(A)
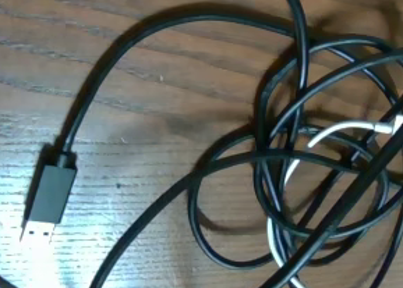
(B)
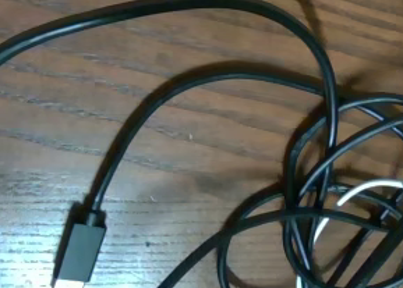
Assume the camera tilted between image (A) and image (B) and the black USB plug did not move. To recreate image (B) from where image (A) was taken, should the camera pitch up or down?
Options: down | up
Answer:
up
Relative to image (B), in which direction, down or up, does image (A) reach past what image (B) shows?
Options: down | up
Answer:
down
